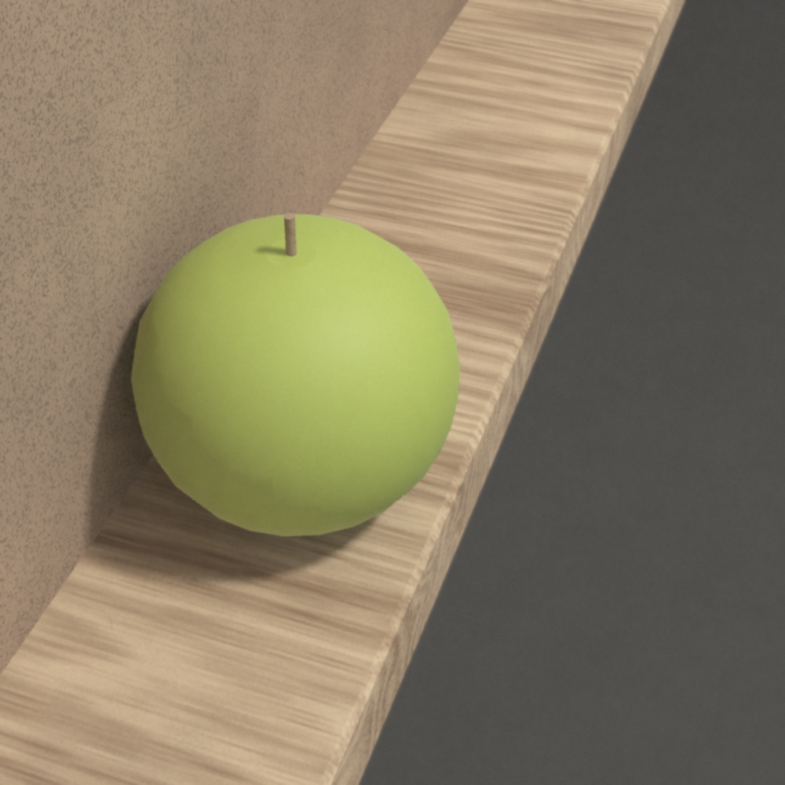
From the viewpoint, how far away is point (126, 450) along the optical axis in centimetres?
34.0

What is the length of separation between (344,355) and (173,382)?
0.039 metres

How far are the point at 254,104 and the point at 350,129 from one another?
88 millimetres

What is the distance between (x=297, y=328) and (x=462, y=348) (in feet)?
0.361

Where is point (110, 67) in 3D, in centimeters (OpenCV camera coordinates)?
(-6.1, -7.0, 28.6)

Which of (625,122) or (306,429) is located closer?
(306,429)

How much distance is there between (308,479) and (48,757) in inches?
3.25

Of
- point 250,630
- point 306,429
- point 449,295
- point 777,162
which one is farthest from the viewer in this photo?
point 777,162

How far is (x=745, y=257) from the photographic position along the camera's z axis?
1.609 meters

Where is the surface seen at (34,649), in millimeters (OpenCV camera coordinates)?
(-84, 60, 309)

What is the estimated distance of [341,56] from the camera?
1.394ft

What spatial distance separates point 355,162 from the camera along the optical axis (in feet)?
1.522

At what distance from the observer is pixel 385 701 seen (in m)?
0.323

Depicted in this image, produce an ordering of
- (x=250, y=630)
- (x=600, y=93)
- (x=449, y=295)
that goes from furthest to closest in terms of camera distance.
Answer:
(x=600, y=93) → (x=449, y=295) → (x=250, y=630)

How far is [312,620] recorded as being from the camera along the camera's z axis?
316 mm

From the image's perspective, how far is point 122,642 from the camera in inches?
12.24

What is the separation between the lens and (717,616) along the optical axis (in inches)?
47.32

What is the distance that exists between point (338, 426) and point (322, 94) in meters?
0.162

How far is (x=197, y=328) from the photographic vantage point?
29.3 centimetres

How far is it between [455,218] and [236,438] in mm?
174

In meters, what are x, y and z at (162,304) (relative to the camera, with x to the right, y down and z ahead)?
(-0.053, -0.020, 0.305)

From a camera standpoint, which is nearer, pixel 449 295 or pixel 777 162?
pixel 449 295

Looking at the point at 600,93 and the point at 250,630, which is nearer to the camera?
the point at 250,630
